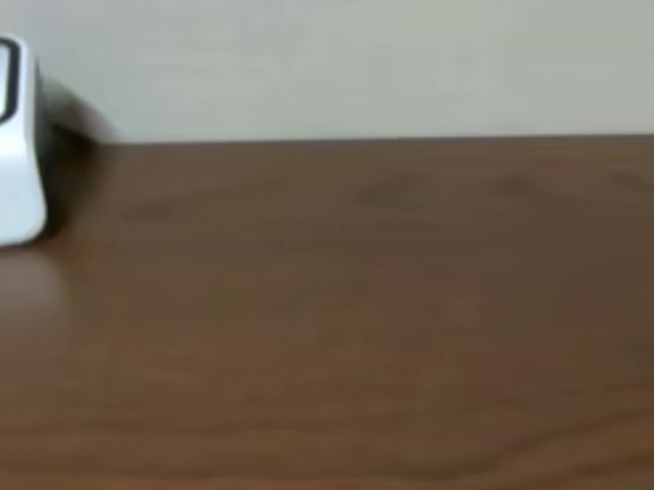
In this picture, how far from the camera is the spot at pixel (486,233)?

I'd say 497mm.

In this picture, how far from the camera is the spot at pixel (19,380)?

I'd say 410mm.

In this picture, how far from the camera is the spot at pixel (388,454)?

I'd say 346mm.

In this picture, how far from the camera is the spot at pixel (431,164)?

I'd say 582mm.

